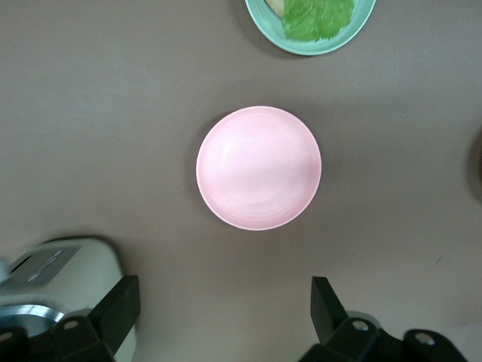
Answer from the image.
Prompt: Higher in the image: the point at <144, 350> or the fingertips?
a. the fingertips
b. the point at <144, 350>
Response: a

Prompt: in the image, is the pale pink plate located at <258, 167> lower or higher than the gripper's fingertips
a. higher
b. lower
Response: a

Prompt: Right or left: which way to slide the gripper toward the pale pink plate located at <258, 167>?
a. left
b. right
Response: b

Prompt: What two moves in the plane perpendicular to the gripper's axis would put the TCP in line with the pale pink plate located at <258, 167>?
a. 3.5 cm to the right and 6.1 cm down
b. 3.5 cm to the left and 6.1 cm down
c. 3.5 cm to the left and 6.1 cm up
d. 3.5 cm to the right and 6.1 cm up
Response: d

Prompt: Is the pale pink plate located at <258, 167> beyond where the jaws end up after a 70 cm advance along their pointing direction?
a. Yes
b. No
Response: b

